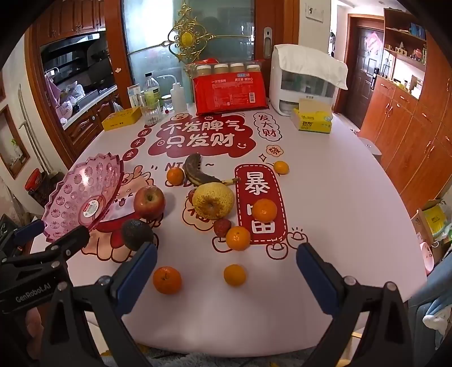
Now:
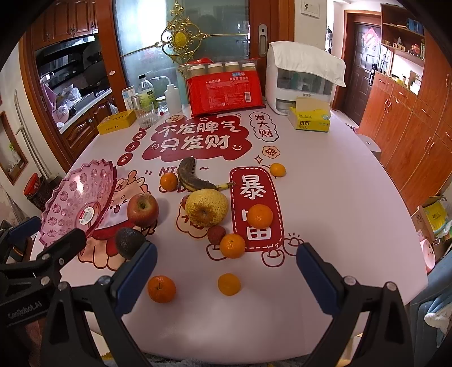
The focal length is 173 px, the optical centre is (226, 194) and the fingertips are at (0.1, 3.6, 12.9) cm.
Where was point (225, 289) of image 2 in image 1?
[231, 279]
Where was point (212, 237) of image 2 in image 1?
[218, 230]
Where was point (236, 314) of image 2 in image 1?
[241, 306]
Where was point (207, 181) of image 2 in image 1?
[213, 176]
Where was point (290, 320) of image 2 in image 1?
[293, 314]
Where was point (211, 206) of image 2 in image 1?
[218, 199]
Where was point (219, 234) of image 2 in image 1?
[225, 227]
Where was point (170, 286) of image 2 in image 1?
[176, 277]
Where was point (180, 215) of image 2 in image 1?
[186, 208]
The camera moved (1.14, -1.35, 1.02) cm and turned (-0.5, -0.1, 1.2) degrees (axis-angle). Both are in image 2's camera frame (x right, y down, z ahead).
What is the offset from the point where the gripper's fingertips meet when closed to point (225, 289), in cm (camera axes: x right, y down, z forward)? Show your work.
In image 1: (231, 279)
Lens distortion: too large to triangulate
Depth by eye ≈ 21.9 cm
Right of the camera ≈ -0.2 cm
Down from the camera ≈ 13.4 cm
Offset = (right, down, depth) - fingertips = (-0.2, 13.4, 21.9) - (0.1, 3.6, 12.9) = (-0.3, 9.8, 9.0) cm
Would the fingertips close on that exact spot? no
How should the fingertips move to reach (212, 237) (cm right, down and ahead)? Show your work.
In image 1: (218, 230)
Lens distortion: small
With the camera's turn undone = (218, 230) rotated by (0.5, 0.1, -1.2) degrees = (219, 229)
Parallax in y = 229 - 237 = -8 px, too small to triangulate
Depth by eye ≈ 27.5 cm
Right of the camera ≈ -2.4 cm
Down from the camera ≈ 7.0 cm
Offset = (right, down, depth) - fingertips = (-2.4, 7.0, 27.5) - (0.1, 3.6, 12.9) = (-2.5, 3.4, 14.6) cm
Would the fingertips close on that exact spot? no
